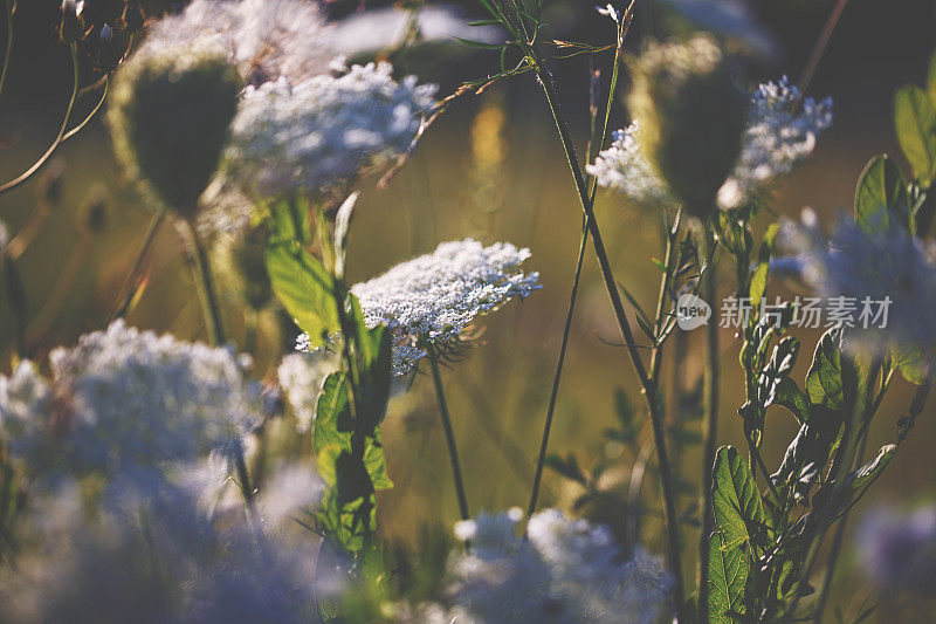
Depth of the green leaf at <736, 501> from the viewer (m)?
approximately 0.297m

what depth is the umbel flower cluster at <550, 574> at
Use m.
approximately 0.255m

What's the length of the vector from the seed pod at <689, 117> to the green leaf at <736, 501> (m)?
approximately 0.115m

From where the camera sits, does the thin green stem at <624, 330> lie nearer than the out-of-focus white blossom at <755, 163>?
yes

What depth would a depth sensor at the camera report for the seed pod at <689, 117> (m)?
approximately 0.275m

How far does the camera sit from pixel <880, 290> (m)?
approximately 0.258m

